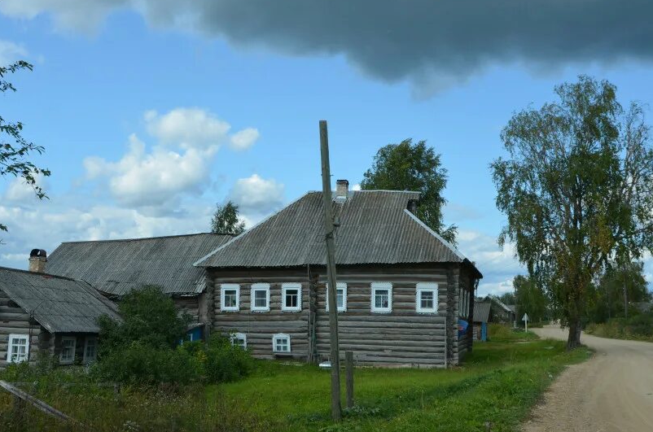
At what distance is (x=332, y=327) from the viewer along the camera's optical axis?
15.0 meters

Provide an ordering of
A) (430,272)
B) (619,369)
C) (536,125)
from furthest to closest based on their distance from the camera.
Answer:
(536,125), (430,272), (619,369)

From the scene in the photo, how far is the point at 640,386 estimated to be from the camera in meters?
17.9

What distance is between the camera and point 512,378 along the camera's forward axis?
694 inches

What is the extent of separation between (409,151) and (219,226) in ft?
57.7

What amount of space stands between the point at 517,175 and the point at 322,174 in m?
22.4

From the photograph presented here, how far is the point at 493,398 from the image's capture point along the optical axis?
1419cm

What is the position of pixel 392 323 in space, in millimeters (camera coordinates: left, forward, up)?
(-2720, 29213, -4412)

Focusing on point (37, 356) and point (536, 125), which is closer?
point (37, 356)

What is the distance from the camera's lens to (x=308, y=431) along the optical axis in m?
13.6

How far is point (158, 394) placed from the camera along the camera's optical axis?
17.5 metres

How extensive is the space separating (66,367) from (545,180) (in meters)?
23.4

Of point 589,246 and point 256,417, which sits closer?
point 256,417

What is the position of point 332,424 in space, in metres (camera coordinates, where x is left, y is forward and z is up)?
(-0.12, 13.79, -4.05)

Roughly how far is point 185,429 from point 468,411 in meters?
4.89

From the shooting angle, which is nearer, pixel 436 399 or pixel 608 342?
pixel 436 399

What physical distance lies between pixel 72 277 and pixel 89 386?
1962 centimetres

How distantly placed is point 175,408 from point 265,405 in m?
3.91

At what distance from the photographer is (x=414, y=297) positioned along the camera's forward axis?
29078 millimetres

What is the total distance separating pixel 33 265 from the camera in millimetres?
34033

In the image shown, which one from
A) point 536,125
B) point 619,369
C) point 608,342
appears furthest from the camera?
point 608,342

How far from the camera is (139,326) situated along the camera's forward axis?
27.2m

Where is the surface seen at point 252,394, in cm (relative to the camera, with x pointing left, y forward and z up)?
(210, 2021, -511)
